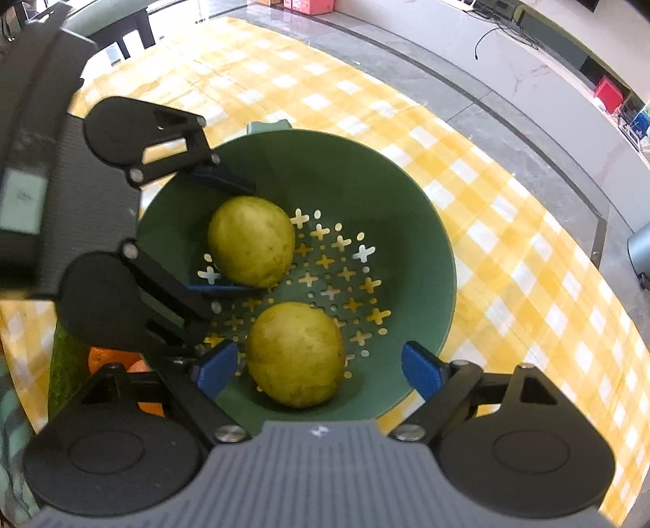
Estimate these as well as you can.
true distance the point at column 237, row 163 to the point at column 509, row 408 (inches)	8.3
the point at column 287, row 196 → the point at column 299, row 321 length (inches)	4.5
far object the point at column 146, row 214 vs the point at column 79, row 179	point at column 146, row 214
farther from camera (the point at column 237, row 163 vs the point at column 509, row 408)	point at column 237, row 163
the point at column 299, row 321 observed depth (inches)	6.8
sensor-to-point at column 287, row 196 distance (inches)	9.5
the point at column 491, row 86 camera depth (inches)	42.2
